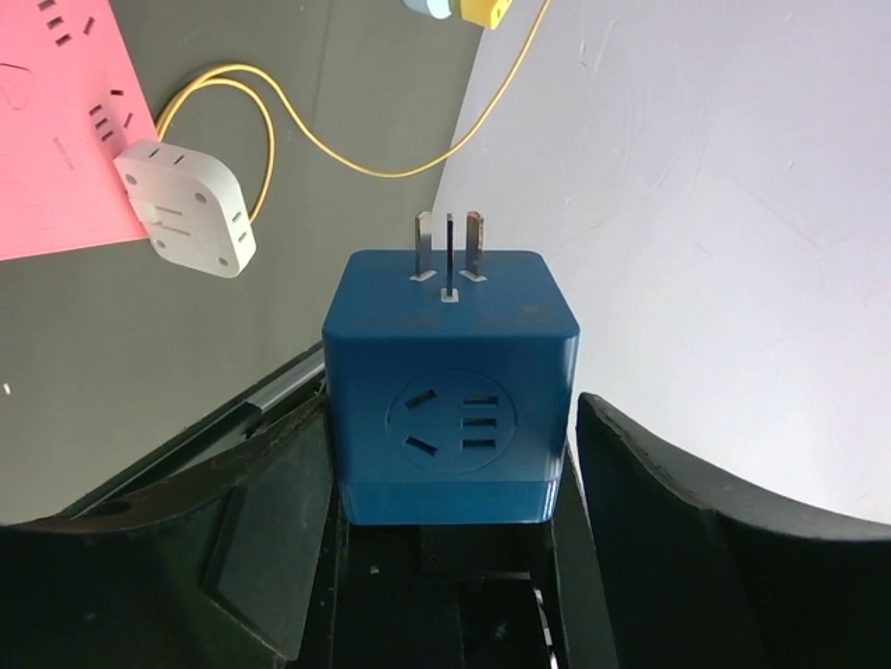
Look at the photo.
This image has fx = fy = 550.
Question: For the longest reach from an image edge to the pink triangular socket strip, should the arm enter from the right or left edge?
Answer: right

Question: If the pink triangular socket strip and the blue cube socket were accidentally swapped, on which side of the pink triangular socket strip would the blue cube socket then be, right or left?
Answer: left

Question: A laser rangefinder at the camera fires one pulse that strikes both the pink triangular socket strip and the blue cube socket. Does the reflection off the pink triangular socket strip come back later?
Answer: yes

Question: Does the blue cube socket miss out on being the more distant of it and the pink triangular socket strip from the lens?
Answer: yes

